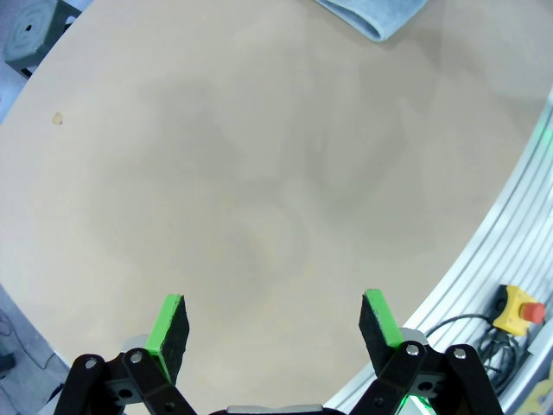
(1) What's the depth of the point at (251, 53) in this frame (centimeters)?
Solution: 32.3 centimeters
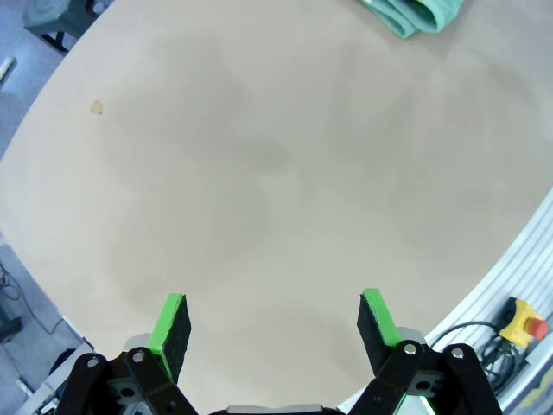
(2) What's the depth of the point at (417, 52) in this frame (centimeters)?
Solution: 30.7 centimeters
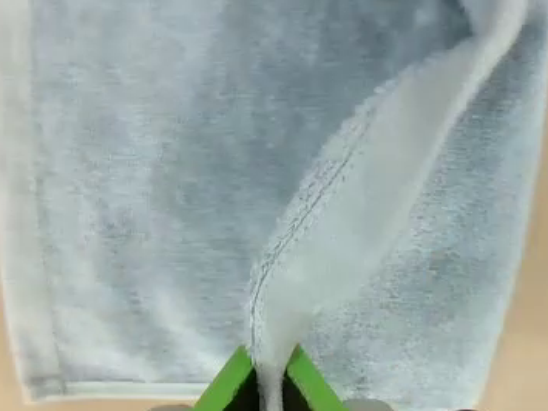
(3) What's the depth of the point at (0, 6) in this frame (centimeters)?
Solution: 17.6 centimeters
